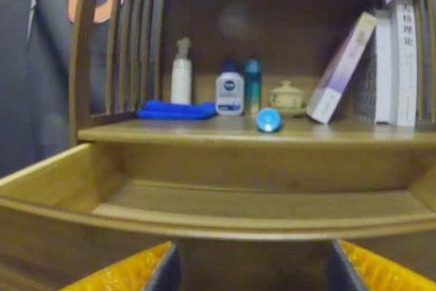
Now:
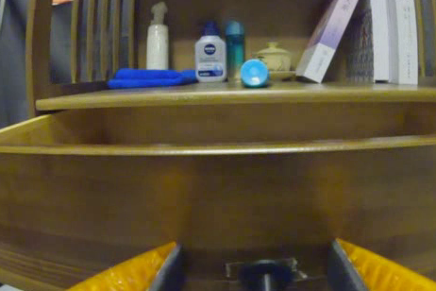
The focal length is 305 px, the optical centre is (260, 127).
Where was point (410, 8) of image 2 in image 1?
[411, 54]
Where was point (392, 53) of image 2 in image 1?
[393, 97]
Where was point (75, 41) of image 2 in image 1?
[110, 73]
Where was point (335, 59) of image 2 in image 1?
[342, 102]
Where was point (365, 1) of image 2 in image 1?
[372, 47]
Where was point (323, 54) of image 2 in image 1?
[330, 98]
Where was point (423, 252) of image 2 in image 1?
hidden
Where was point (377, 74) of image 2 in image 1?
[378, 116]
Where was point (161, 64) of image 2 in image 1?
[185, 97]
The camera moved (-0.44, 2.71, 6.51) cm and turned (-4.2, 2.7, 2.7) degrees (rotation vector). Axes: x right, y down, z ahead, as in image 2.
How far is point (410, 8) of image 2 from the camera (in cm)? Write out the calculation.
In image 1: (411, 54)
Lens distortion: too large to triangulate
Depth ~ 42.1 cm
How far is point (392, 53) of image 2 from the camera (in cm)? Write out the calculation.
In image 1: (393, 97)
Lens distortion: too large to triangulate
Depth ~ 46.0 cm
